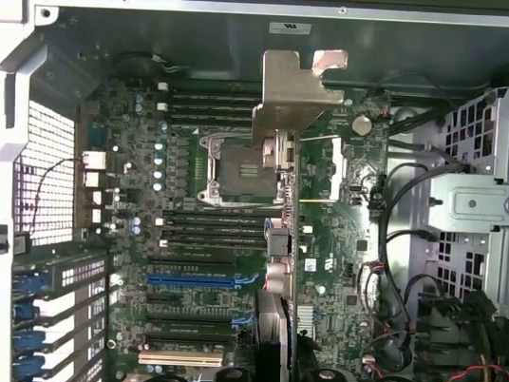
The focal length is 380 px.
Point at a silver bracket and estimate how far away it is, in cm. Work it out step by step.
Location: (469, 203)
Edges: (479, 232), (482, 175)
Size in pixels = sqrt((482 - 479)^2 + (232 - 175)^2) = 57 px
Real size ≈ 4.7 cm
Distance = focal length * real size / size in pixels = 380 * 4.7 / 57 = 31.3 cm
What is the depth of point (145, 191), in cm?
38.6
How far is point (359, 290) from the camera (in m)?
0.391
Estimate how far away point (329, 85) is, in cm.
38.0
